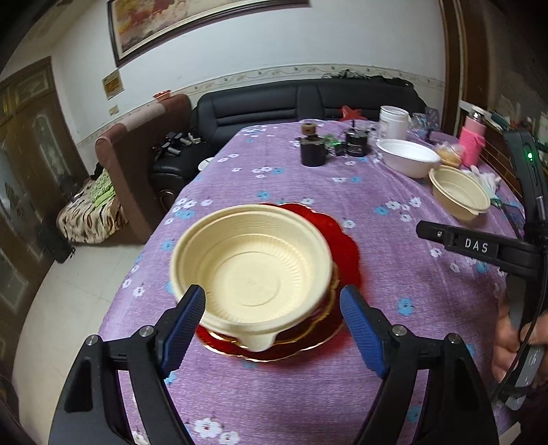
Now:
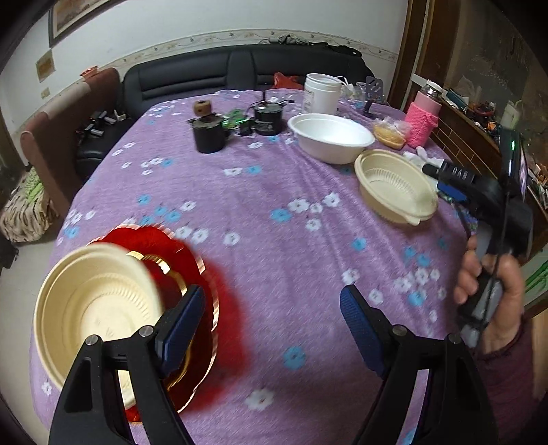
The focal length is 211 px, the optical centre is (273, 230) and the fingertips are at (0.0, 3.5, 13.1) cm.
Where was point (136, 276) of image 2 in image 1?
[301, 229]
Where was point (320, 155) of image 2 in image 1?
[403, 170]
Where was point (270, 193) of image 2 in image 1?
[371, 196]
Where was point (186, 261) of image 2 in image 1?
[329, 228]
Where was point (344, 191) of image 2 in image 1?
[424, 195]
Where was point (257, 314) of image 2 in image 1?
[376, 274]
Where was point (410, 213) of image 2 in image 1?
[471, 207]
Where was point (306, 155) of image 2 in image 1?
[392, 170]
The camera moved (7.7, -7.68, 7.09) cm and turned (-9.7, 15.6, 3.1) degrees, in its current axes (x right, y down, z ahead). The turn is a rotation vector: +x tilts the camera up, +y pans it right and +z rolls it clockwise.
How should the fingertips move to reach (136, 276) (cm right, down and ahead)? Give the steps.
In image 1: (301, 229)
Lens distortion: too large to triangulate
Depth by eye ≈ 13.8 cm
Right of the camera ≈ -10.7 cm
Down from the camera ≈ 3.6 cm
From the fingertips = (right, down, depth) − fingertips = (-10.7, 3.6, 13.8) − (0.0, 3.5, 13.1) = (-10.7, 0.1, 0.7) cm
Between the fingers? no
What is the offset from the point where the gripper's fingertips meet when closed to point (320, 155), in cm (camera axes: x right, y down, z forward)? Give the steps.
In image 1: (403, 170)
Lens distortion: too large to triangulate
Depth by eye ≈ 31.0 cm
Right of the camera ≈ 7.4 cm
Down from the camera ≈ -11.7 cm
From the fingertips = (right, down, depth) − fingertips = (7.4, -11.7, 31.0) − (0.0, 3.5, 13.1) = (7.4, -15.2, 17.9) cm
Between the fingers? no
